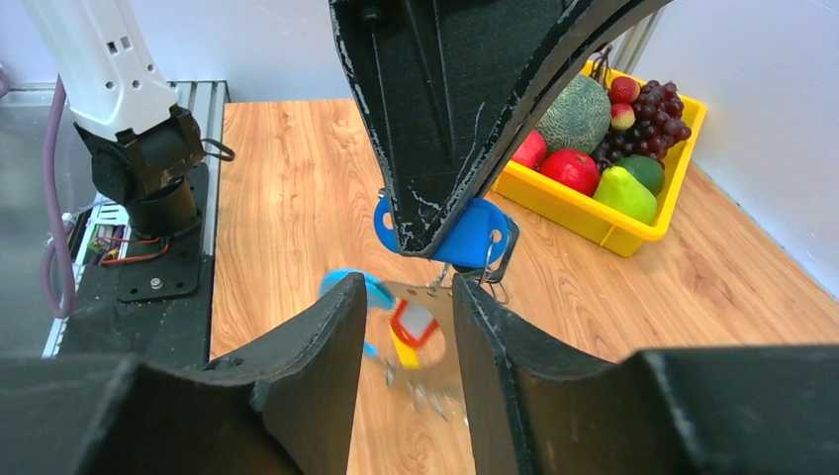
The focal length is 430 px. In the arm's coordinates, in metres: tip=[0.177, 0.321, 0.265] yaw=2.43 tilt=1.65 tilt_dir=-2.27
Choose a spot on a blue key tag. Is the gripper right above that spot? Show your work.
Blue key tag: at (465, 238)
Spot straight below the gripper: (398, 286)
Error right in the picture ≈ 0.019 m
Error up in the picture ≈ 0.001 m
Picture right, in the arm's axes = (cos(yaw), sin(yaw)) = (cos(2.43), sin(2.43)) = (-0.757, 0.653)
Picture up, in the arm's axes = (-sin(yaw), cos(yaw)) = (-0.653, -0.757)
Move = error right × picture right + error up × picture up = 0.019 × (-0.757, 0.653) + 0.001 × (-0.653, -0.757) = (-0.015, 0.012) m
New position = tip + move = (0.177, 0.321) + (-0.015, 0.012) = (0.162, 0.333) m
Length of the move = √((-0.015)² + 0.012²) = 0.019 m
Lined up (within 0.02 m)? 0.019 < 0.02, so yes
